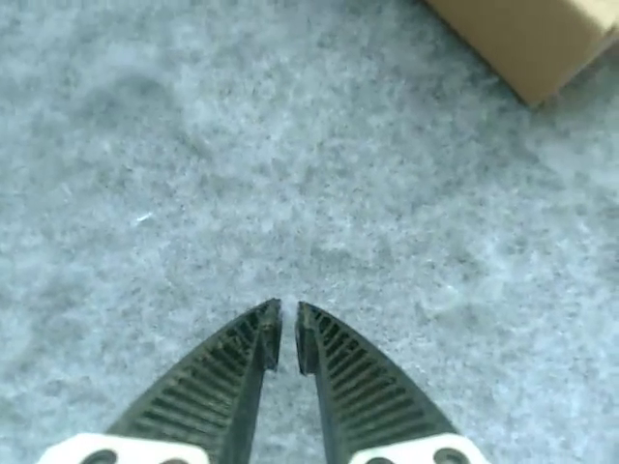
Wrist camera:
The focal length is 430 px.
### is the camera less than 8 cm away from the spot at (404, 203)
No

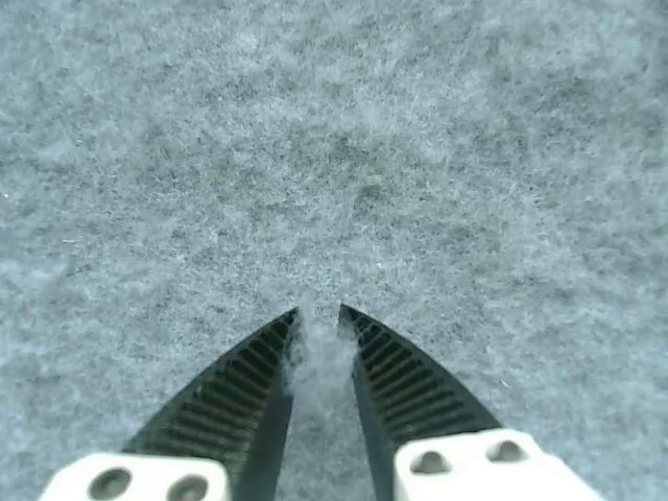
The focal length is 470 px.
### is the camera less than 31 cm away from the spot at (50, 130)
Yes

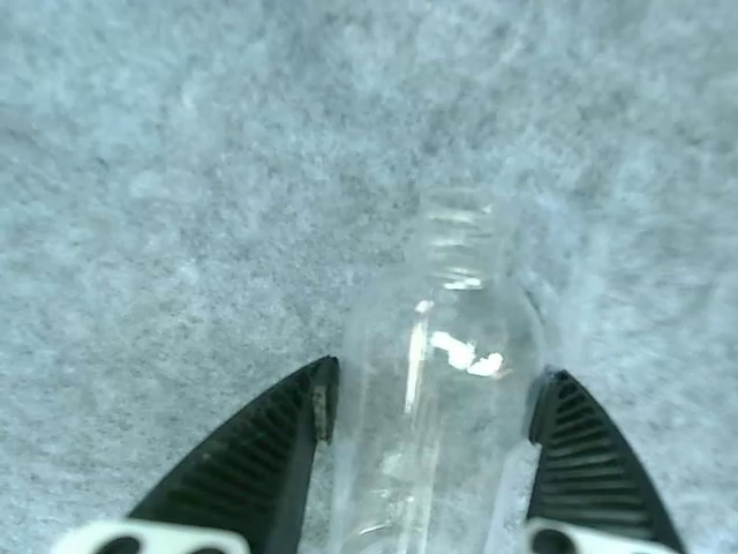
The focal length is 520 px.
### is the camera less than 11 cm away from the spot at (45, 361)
No

